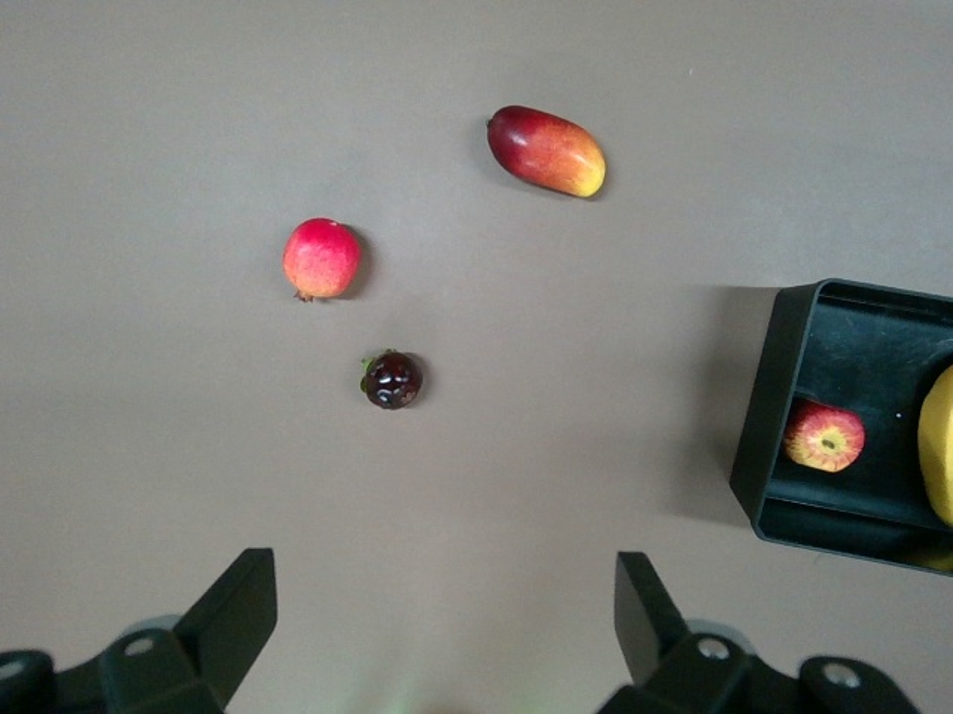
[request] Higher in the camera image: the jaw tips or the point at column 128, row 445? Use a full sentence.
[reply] The point at column 128, row 445 is higher in the camera image.
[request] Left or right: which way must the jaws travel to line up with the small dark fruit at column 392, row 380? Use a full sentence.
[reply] In the photo, the small dark fruit at column 392, row 380 is found to the left of the gripper.
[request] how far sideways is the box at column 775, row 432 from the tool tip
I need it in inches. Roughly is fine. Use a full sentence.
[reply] The lateral offset of the box at column 775, row 432 from the gripper fingertips is 11 in right.
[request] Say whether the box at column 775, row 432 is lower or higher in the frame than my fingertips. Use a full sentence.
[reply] The box at column 775, row 432 is higher in the frame.
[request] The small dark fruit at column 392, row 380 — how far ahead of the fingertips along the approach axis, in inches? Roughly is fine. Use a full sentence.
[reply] The remaining forward travel before the fingers are even with the small dark fruit at column 392, row 380 is 17 in.
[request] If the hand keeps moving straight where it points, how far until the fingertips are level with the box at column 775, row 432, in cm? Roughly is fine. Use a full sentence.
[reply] Along the gripper's pointing direction, the box at column 775, row 432 lies ahead of the fingertips by 35 cm.
